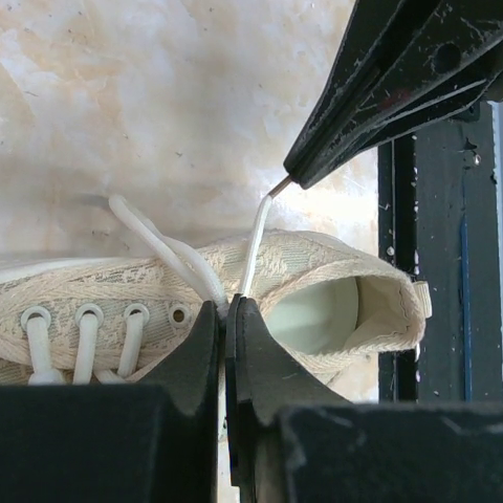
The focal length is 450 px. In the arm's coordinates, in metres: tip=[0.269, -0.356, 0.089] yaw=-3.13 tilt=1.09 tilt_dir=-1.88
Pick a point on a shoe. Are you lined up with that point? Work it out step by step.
Shoe: at (78, 324)
Spot straight below the gripper: (148, 310)
Offset right in the picture ≈ -0.043 m
Offset up in the picture ≈ -0.005 m
Picture right, in the arm's axes = (cos(yaw), sin(yaw)) = (cos(-3.13), sin(-3.13)) = (-1.000, -0.012)
Picture up, in the arm's axes = (-sin(yaw), cos(yaw)) = (0.012, -1.000)
Move = offset right · picture right + offset up · picture up = -0.043 · (-1.000, -0.012) + (-0.005) · (0.012, -1.000) = (0.043, 0.006) m
New position = tip + move = (0.269, -0.356) + (0.043, 0.006) = (0.312, -0.350) m
Length of the move = √(0.043² + 0.006²) = 0.043 m
Lined up (within 0.02 m)? 0.043 ≥ 0.02, so no
